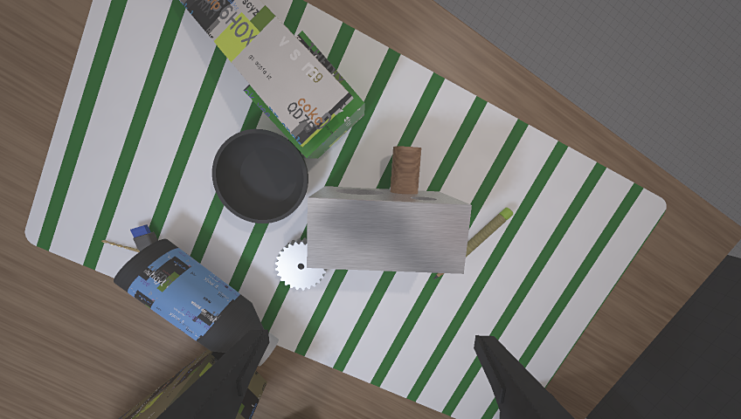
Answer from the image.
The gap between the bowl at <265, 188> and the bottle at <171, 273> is 6.9 centimetres.
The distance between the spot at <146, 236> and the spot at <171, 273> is 6.3 centimetres.
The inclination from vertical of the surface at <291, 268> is 90 degrees.
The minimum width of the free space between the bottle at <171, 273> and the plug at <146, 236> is 0.5 centimetres.
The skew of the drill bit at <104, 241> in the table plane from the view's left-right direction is 18 degrees.
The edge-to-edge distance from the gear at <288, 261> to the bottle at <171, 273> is 4.0 centimetres.
